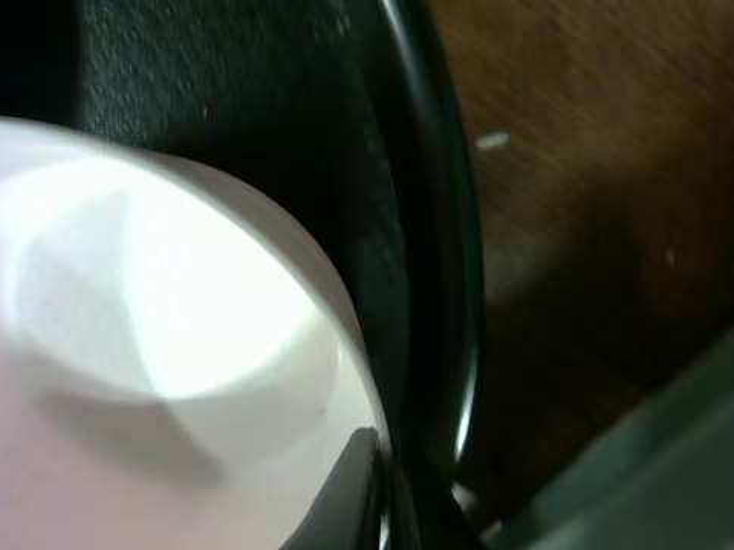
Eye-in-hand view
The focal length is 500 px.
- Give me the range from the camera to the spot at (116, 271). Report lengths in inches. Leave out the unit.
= 4.8
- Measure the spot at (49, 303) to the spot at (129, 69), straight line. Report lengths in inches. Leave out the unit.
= 2.4
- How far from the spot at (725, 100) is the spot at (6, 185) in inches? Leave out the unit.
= 6.2
